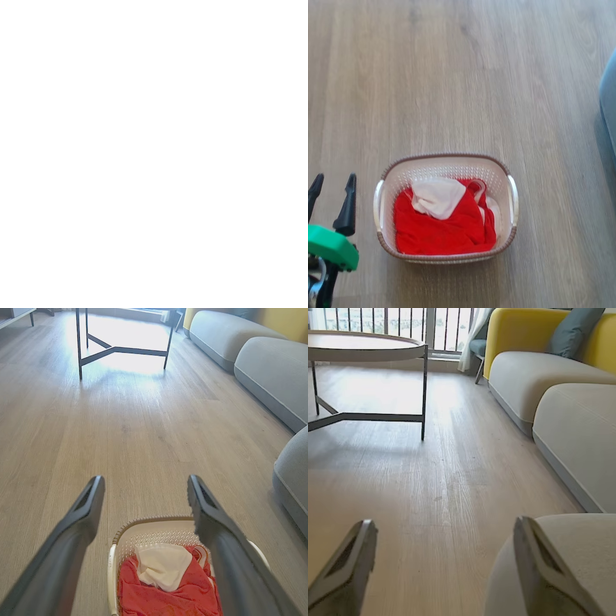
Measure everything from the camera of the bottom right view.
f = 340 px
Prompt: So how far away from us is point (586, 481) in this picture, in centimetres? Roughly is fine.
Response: 110 cm

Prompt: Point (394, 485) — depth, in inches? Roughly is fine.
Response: 51 in

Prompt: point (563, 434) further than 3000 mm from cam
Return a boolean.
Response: false

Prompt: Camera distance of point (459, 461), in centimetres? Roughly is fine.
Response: 153 cm

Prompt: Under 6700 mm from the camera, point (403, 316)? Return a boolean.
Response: true

